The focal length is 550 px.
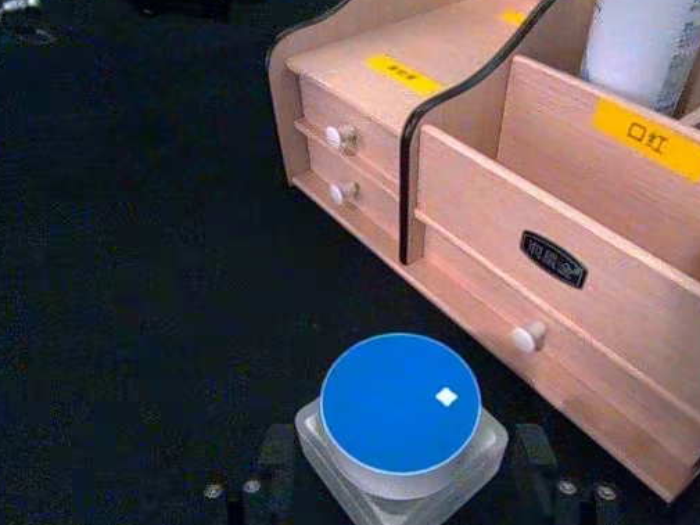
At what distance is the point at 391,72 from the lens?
28.7cm

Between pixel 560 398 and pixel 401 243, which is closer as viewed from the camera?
pixel 560 398

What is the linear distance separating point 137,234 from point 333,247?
0.12 metres

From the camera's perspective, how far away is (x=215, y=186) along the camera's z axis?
1.188ft

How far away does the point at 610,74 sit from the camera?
0.731 ft

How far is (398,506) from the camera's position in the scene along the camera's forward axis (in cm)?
17.7

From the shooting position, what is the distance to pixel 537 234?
20.6cm

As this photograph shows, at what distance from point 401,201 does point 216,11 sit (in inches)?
6.38

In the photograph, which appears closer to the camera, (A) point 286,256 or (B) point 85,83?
(A) point 286,256

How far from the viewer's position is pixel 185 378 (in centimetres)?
25.8

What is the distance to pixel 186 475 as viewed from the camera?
8.86 inches

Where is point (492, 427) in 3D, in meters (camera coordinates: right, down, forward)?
(0.052, 0.060, 0.195)

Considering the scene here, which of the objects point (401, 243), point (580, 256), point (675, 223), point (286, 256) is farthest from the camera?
point (286, 256)

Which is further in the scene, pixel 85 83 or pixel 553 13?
pixel 85 83

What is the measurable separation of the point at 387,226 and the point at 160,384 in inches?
5.64

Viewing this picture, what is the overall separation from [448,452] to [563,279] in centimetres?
8.3

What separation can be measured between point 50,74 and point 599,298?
0.49 metres

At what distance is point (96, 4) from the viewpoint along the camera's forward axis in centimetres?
60.1

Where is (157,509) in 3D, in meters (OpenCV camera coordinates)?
(-0.076, 0.097, 0.216)

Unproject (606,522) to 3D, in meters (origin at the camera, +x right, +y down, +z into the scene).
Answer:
(0.059, 0.060, 0.121)

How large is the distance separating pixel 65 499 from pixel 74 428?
1.24 inches

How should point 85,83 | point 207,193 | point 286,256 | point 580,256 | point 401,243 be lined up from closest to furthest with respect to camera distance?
point 580,256, point 401,243, point 286,256, point 207,193, point 85,83

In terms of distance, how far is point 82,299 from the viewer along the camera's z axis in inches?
11.68
